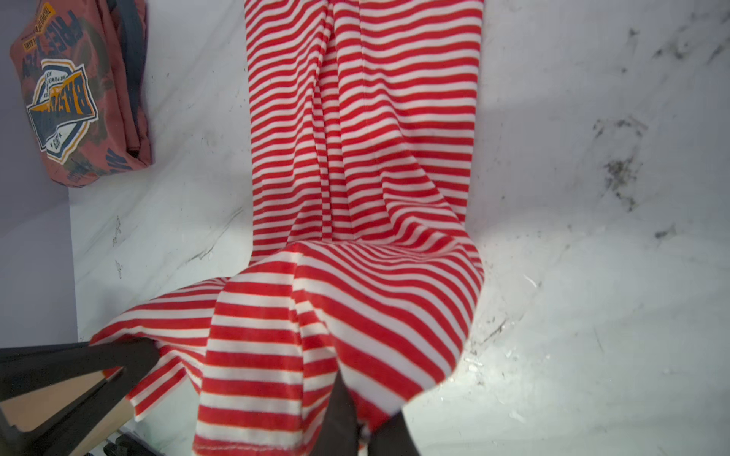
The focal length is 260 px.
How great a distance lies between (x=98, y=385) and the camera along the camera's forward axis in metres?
0.135

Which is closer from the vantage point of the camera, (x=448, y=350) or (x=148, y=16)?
(x=448, y=350)

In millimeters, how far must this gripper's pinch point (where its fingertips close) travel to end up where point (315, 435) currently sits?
29

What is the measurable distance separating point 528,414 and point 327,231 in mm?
180

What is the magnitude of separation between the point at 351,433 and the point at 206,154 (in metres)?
0.314

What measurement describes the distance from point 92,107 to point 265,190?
27.1 centimetres

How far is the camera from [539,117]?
157mm

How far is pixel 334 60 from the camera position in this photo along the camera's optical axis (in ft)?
0.685

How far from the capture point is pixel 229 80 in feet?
0.895

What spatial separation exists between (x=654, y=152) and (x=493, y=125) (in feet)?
0.263

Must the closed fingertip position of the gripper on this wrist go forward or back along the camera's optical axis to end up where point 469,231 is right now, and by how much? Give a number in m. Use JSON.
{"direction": "forward", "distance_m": 0.082}

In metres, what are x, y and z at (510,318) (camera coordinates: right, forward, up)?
(0.098, 0.168, -0.060)

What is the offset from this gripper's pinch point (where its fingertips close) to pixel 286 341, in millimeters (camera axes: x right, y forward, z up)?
(-27, 4, 7)

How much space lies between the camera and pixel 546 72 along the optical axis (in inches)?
6.09

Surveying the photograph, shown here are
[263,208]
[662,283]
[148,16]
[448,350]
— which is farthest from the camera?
[148,16]

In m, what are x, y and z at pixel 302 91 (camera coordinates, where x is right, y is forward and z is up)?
(-0.049, 0.218, 0.103)

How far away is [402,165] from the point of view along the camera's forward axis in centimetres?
18.4

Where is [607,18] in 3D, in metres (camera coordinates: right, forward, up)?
(0.137, 0.142, 0.105)

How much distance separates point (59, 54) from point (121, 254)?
0.843ft

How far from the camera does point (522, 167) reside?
16.2cm

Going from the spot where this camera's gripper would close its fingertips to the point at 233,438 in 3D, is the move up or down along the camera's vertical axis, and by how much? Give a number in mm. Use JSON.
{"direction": "down", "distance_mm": 24}

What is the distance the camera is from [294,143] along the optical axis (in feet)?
0.747

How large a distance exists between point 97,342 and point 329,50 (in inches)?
9.32

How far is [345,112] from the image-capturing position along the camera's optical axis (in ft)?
0.661

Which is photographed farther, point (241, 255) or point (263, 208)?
point (241, 255)

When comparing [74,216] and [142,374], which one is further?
[74,216]

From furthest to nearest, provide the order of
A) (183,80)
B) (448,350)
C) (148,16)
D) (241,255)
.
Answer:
1. (148,16)
2. (183,80)
3. (241,255)
4. (448,350)
